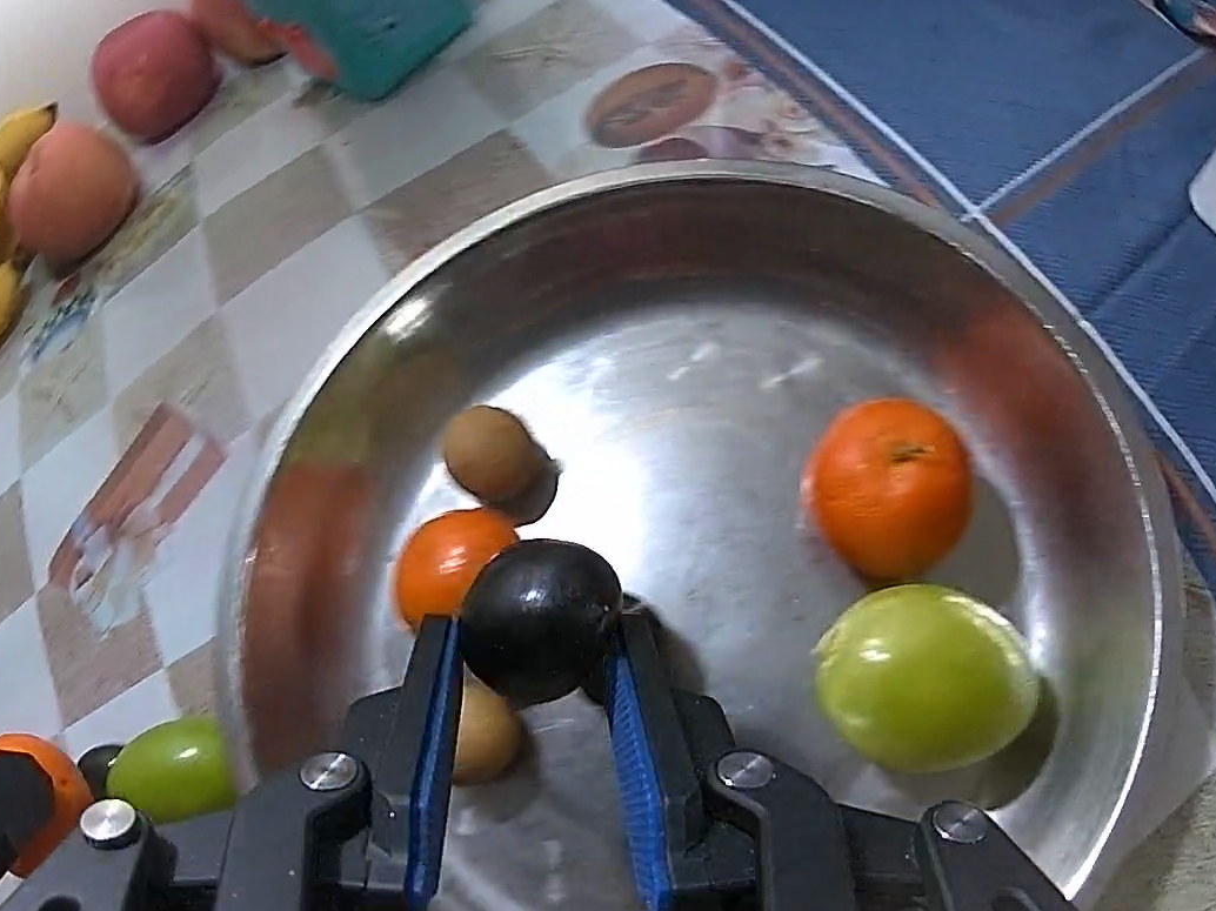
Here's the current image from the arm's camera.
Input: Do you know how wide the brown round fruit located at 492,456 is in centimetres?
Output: 2.7 cm
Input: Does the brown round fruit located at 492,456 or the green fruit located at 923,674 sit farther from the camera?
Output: The brown round fruit
